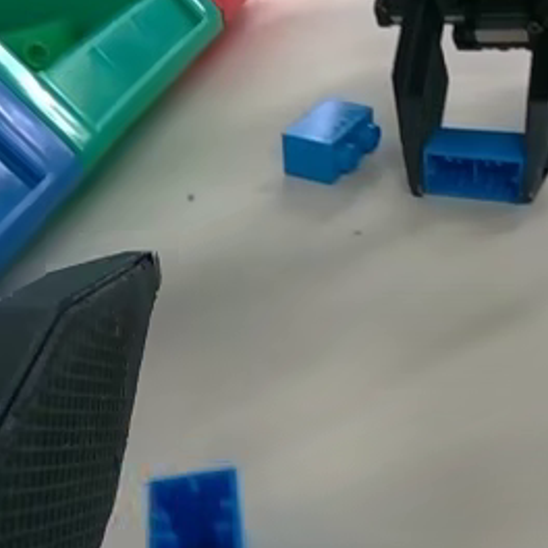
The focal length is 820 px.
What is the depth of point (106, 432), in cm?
8.1
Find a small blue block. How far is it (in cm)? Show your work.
Pixel: (324, 146)
Edges: (289, 173), (371, 108)
Span in pixels = √((371 − 289)² + (173 − 108)²) = 105 px
Physical span ≈ 3.7 cm
Distance from the camera = focal length × physical span / span in pixels = 820 × 3.7 / 105 = 28.9 cm
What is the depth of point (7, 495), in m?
0.061
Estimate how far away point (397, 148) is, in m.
0.301
